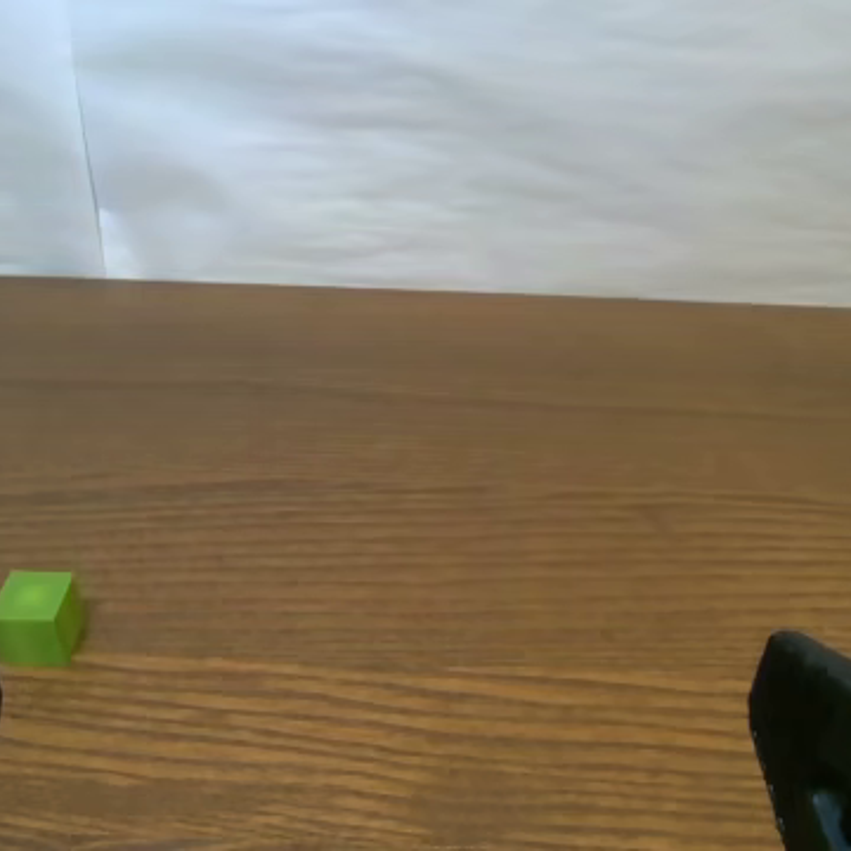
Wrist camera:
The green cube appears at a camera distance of 29.5 centimetres.
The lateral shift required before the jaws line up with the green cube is 13.1 centimetres to the left.
